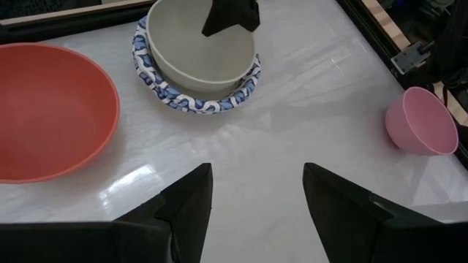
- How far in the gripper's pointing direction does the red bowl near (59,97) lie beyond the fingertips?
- Approximately 19 cm.
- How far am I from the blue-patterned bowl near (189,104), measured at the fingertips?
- Approximately 22 cm.
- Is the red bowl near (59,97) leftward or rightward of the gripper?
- Left.
